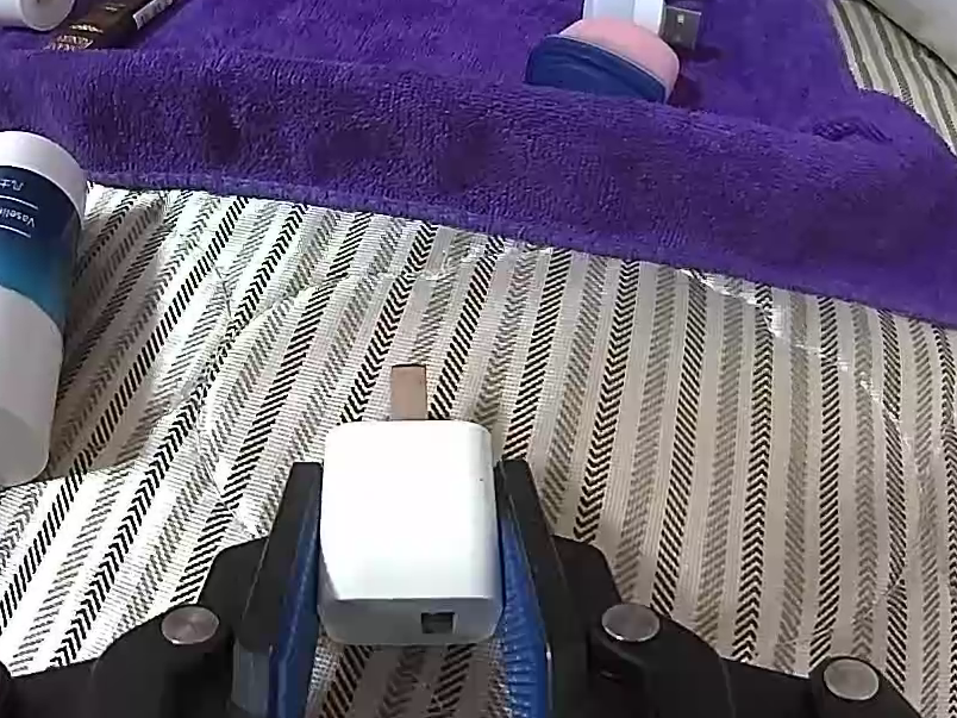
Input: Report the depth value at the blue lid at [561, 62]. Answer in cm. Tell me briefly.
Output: Somewhere near 17.4 centimetres.
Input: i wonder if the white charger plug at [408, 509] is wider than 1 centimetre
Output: yes
